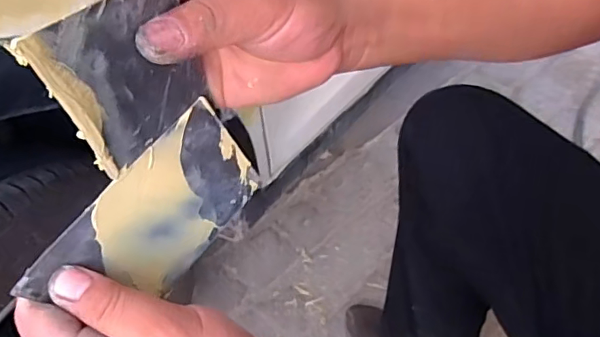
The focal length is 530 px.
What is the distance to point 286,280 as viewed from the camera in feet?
3.420

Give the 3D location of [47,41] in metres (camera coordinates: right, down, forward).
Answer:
(-0.096, -0.048, 0.198)

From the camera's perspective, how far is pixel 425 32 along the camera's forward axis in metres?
0.330

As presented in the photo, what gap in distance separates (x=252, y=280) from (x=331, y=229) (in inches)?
7.87

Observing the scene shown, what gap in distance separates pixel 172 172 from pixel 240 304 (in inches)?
30.15

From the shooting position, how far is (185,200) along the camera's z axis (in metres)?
0.307

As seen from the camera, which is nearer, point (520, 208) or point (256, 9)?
point (256, 9)

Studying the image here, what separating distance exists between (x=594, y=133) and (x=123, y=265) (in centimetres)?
130.0

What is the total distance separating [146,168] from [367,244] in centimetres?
84.3

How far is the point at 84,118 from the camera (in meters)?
0.230

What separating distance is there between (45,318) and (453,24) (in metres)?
0.285

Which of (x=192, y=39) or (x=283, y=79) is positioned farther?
(x=283, y=79)

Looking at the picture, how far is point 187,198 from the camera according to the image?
308mm

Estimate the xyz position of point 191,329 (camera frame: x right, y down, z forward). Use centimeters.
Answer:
(-5.1, 7.6, 24.7)

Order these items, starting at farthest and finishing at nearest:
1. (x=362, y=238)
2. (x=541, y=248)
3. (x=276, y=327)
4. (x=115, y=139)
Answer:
(x=362, y=238) > (x=276, y=327) > (x=541, y=248) > (x=115, y=139)

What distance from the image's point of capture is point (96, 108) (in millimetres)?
234

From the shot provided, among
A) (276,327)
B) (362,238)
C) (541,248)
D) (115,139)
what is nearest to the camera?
(115,139)

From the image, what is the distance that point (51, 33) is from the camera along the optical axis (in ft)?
0.649

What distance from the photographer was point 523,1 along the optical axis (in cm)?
34.4

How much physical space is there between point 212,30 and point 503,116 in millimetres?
438

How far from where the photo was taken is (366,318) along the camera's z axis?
919 millimetres

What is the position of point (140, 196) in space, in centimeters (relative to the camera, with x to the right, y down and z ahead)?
(-8.7, 1.5, 28.7)

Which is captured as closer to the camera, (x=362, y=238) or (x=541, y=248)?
(x=541, y=248)
